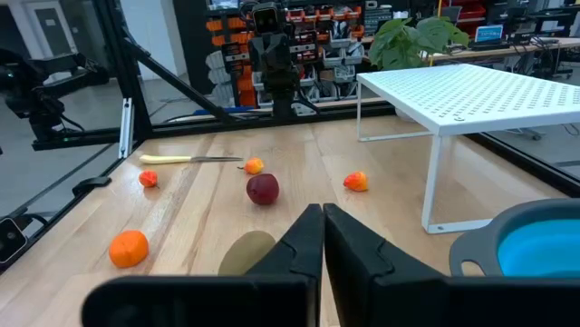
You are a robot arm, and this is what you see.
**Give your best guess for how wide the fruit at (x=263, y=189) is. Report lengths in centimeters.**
4.5 cm.

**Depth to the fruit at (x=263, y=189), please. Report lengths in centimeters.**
41.2 cm.

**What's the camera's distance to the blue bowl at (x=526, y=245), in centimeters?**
23.9 cm.

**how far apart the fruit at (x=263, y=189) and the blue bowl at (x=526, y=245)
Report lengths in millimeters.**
294 mm.

